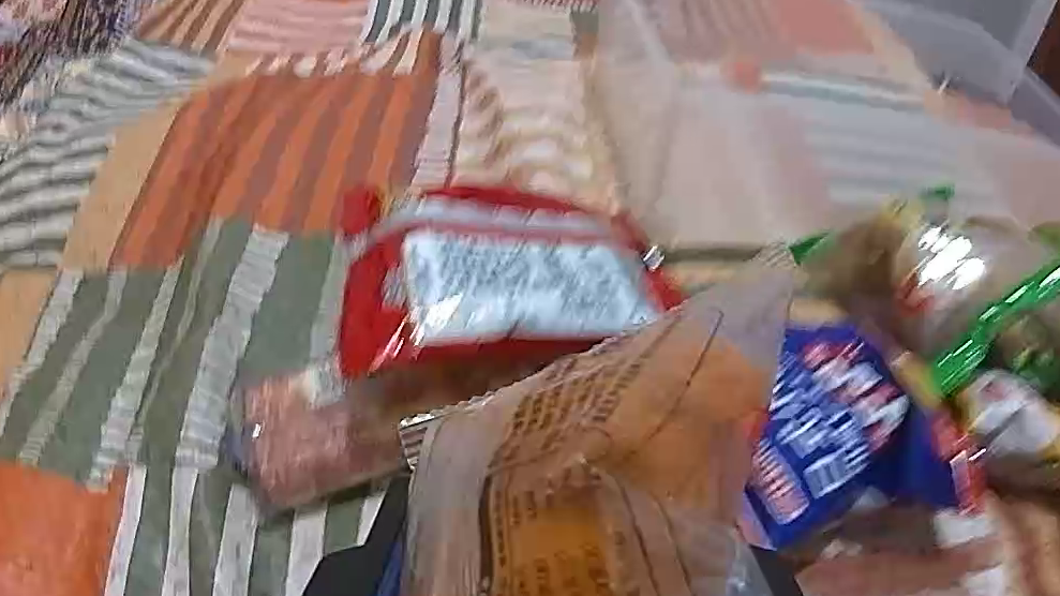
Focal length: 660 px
How far do you reckon the blue bag near (845, 438) is from the patchwork bedspread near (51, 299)?
~35.5 centimetres.
How far do you reckon the long brown biscuit pack near (319, 428) is from the red bag near (491, 278)?
~7.3 centimetres.
Tell me how far into the scene the long brown biscuit pack sits, measured from the camera.
~19.9 centimetres.
How much length does the red bag near (491, 278) have?
~10.5 centimetres.
